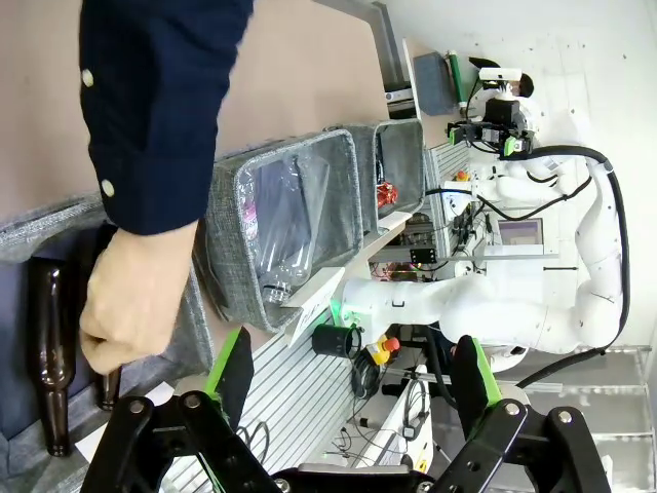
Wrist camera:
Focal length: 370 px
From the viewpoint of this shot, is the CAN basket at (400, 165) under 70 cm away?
no
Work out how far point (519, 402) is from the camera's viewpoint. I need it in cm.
9.6 cm
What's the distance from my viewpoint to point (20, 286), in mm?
273 mm
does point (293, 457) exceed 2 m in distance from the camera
no
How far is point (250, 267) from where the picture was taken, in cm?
42.1 cm
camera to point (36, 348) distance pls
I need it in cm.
26.0 cm
